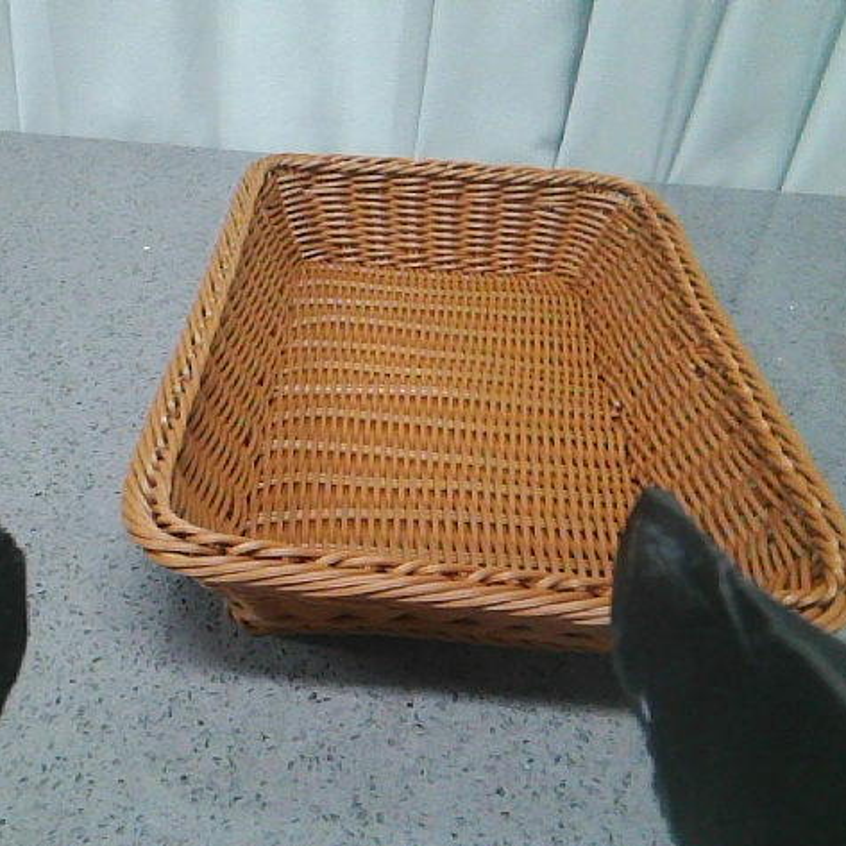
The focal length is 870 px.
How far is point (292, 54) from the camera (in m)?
0.680
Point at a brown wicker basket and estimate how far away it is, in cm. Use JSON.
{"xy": [439, 367], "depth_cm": 45.4}
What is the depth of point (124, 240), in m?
0.568
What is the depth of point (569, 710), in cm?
30.7
